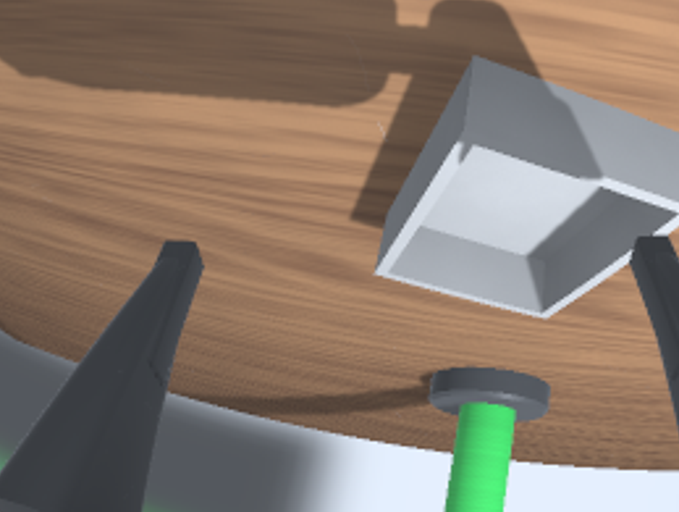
Input: Identify whichever of the tray at x=525, y=208 and the surface at x=583, y=374 lies farther from the camera.
Output: The surface at x=583, y=374.
Input: Would the surface at x=266, y=85 be more than 10 centimetres from the camera in this shot?
Output: Yes.
Input: whether the surface at x=659, y=211 is farther from the viewer than the surface at x=651, y=40
Output: Yes.
Input: In this image, which is closer: the surface at x=554, y=355 or the surface at x=224, y=148?
Output: The surface at x=224, y=148.
Input: So how far away from us is the surface at x=216, y=216 in this picture?
Output: About 27.7 centimetres.
